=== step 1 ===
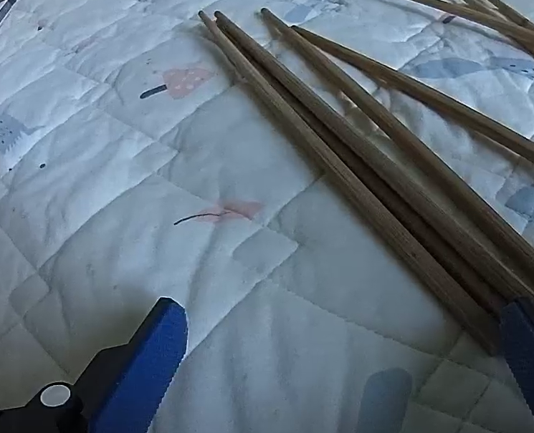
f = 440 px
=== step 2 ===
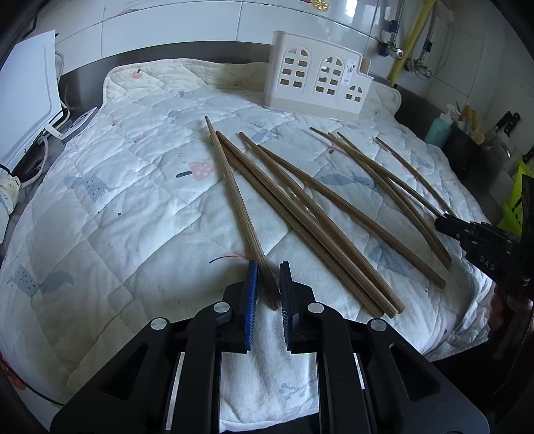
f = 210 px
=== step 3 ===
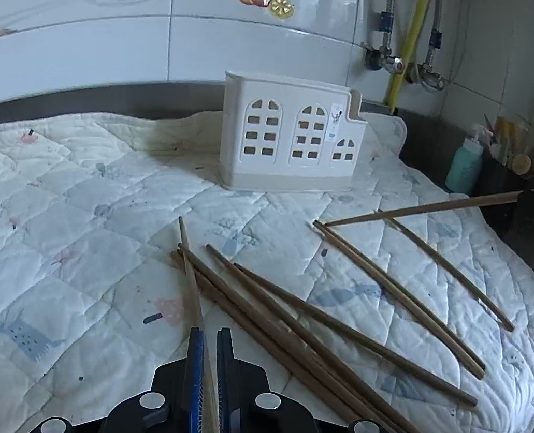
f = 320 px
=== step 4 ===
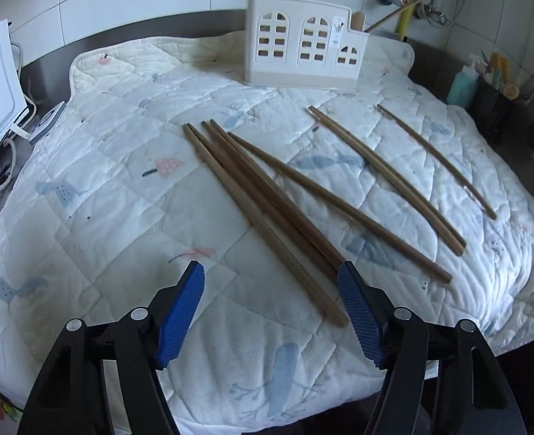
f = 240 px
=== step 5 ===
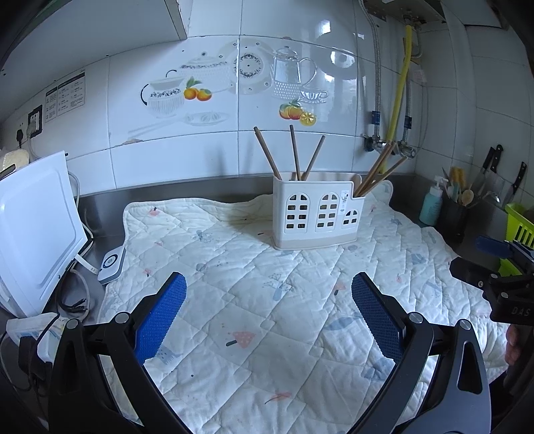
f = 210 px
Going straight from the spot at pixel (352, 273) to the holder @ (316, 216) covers 12.6 centimetres.
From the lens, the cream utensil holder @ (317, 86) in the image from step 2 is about 29.1 centimetres away.
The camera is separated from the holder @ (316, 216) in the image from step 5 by 38.5 centimetres.
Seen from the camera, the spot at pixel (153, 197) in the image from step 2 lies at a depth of 14.8 centimetres.
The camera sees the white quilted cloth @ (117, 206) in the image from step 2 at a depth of 13.4 centimetres.
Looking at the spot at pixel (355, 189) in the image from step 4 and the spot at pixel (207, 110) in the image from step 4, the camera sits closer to the spot at pixel (355, 189) in the image from step 4.
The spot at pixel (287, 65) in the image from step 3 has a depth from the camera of 51.0 centimetres.
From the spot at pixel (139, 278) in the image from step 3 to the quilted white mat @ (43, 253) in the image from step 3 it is 10.2 centimetres.
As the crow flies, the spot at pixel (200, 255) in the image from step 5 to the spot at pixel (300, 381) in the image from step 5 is 28.5 centimetres.
